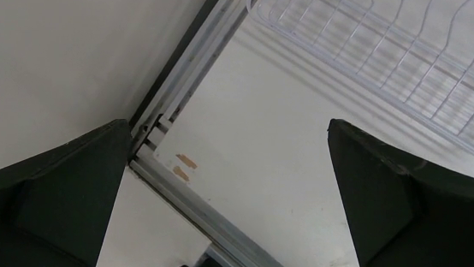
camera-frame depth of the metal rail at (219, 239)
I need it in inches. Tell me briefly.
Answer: Roughly 16.7 inches.
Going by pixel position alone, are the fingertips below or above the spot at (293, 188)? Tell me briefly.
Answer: In the image, the fingertips are above the spot at (293, 188).
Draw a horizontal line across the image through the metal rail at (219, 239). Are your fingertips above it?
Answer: Yes.
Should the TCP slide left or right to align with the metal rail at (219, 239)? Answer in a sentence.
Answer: I'm going with left.
